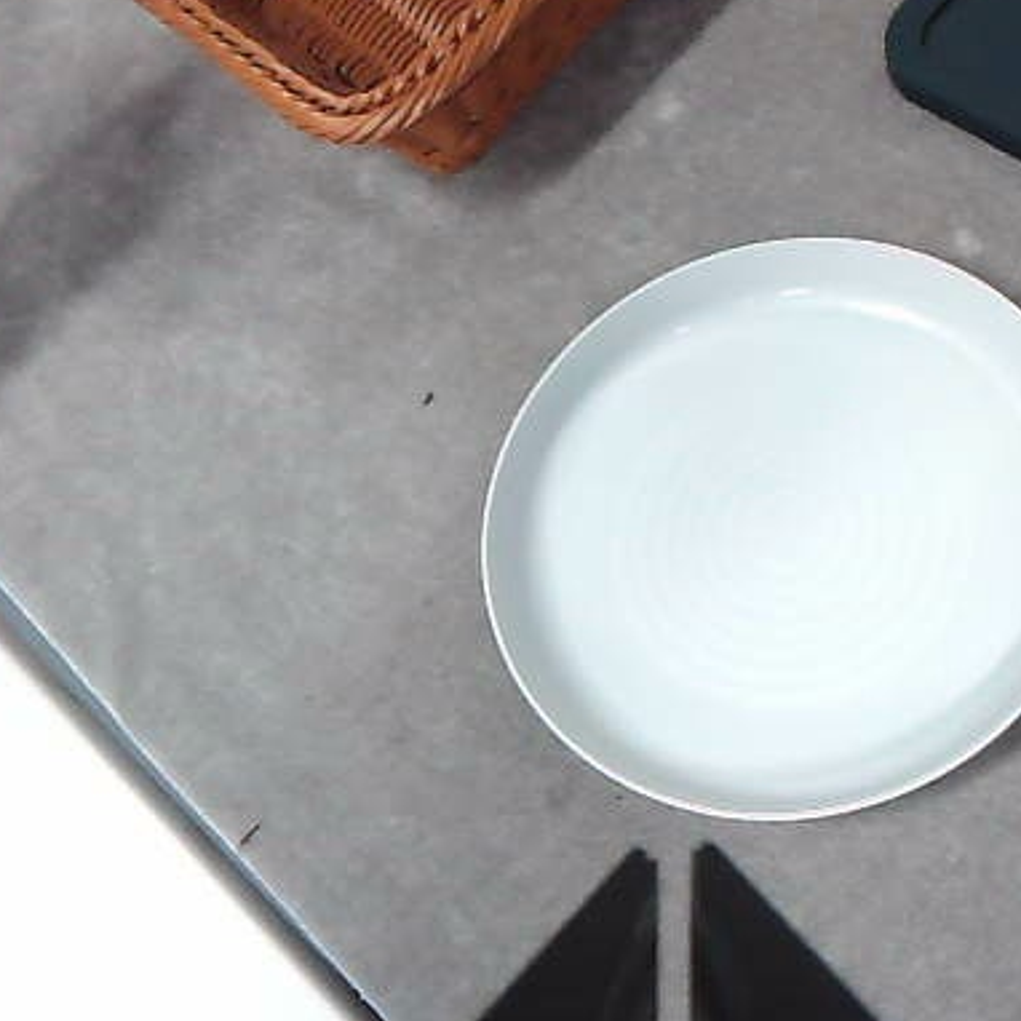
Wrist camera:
(1) What distance separates the white plate at 797,501 from the camera (inches)?
Solution: 14.6 inches.
(2) I'm curious how wide the white plate at 797,501 is. Report lengths in inches.
Solution: 7.3 inches.
